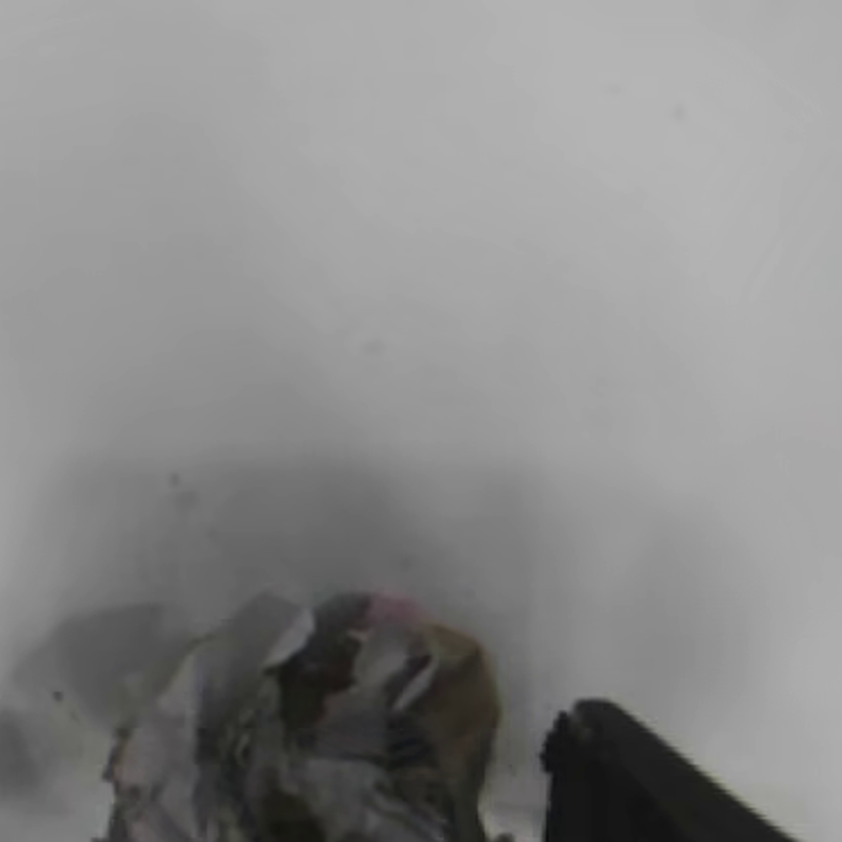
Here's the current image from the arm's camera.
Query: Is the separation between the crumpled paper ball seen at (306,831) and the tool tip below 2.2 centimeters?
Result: Yes
